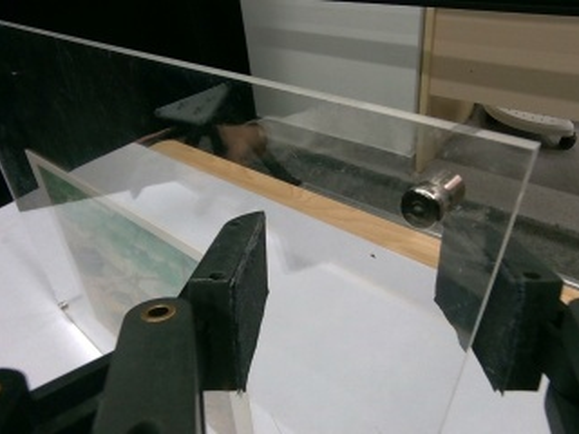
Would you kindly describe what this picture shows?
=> A black two-fingered gripper is in front of a clear sheet with a small round metal fitting near one corner, with a picture-like panel standing on the left.
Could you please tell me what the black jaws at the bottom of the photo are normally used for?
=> Gripping and holding objects
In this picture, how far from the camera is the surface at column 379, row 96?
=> about 1.405 m
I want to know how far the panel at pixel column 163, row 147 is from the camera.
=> about 0.136 m
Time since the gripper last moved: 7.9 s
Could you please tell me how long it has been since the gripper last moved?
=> 7.9 s
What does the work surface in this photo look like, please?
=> It is a smooth white surface with a light wood-coloured edge.
